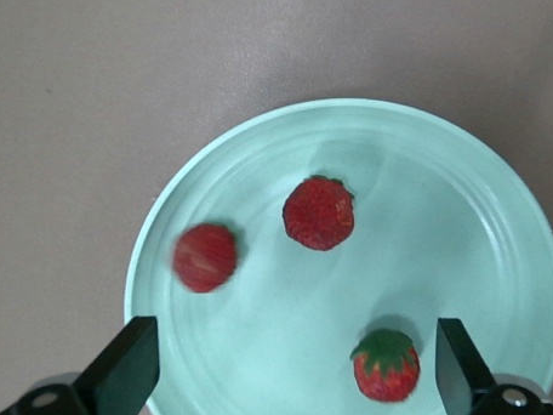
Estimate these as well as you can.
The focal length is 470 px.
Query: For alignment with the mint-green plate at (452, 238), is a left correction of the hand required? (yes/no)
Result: no
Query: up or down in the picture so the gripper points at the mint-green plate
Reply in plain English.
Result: Go up.
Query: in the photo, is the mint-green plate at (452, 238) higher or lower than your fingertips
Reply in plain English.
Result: In the photo, the mint-green plate at (452, 238) appears higher than the fingertips.
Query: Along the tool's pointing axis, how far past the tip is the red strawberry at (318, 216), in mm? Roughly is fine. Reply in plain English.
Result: Around 40 mm forward.
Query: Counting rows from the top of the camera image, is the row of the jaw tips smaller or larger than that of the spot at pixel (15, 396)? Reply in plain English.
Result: The row number is smaller for the jaw tips.
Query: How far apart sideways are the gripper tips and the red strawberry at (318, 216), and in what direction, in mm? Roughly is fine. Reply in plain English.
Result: About 6 mm right, I think.
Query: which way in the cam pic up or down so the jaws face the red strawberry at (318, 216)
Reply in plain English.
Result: Camera frame says up.
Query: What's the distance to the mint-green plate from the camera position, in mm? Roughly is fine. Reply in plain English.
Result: It's 226 mm away.
